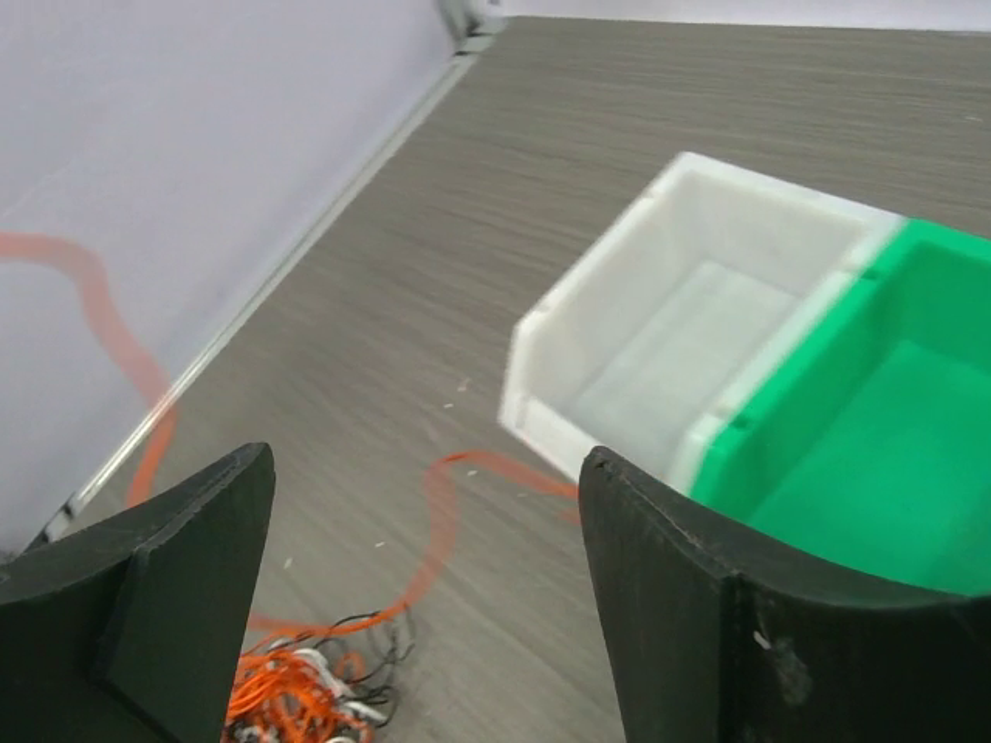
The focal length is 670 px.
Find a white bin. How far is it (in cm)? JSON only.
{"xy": [654, 339], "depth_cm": 41.0}
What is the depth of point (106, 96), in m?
0.546
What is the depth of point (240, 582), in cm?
12.6
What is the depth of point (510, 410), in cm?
38.4
